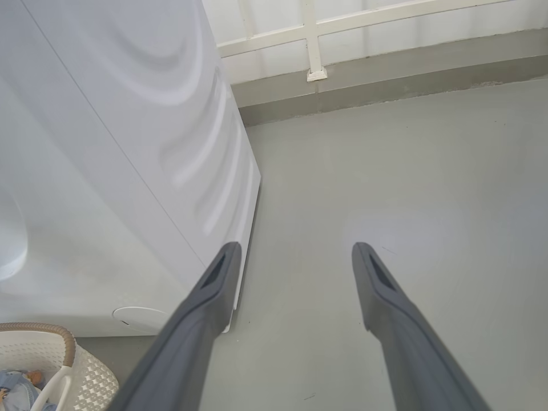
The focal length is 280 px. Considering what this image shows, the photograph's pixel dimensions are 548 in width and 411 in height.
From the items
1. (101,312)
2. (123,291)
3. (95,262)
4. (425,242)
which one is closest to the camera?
(95,262)

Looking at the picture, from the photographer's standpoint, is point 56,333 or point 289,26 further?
point 289,26

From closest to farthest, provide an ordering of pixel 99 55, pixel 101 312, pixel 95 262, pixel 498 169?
pixel 99 55, pixel 95 262, pixel 101 312, pixel 498 169

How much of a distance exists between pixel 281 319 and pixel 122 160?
33.7 cm

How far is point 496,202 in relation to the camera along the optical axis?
1.662 ft

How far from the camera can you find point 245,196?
0.61 meters

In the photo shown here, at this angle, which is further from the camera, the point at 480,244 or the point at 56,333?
the point at 480,244

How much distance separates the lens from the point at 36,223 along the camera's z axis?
279 millimetres

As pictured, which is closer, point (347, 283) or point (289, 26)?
point (347, 283)

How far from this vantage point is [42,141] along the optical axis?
0.21 m

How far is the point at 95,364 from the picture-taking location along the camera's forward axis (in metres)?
0.41

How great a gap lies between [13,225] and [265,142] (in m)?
0.67

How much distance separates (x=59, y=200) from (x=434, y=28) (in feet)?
3.81

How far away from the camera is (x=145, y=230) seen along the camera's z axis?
29.3 centimetres

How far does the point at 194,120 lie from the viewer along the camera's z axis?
0.42 metres

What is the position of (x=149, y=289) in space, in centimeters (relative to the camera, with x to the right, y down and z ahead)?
(-15.5, 10.6, 35.9)

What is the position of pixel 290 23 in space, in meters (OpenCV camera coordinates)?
(0.054, -0.582, 0.887)

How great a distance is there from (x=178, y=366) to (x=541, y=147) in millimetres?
812

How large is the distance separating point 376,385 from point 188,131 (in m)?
0.43

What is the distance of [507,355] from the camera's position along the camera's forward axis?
1.111 feet

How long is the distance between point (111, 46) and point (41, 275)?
288 millimetres

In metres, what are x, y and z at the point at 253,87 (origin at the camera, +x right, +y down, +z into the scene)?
(-0.076, -0.436, 1.042)

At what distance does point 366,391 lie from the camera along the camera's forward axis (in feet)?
1.18
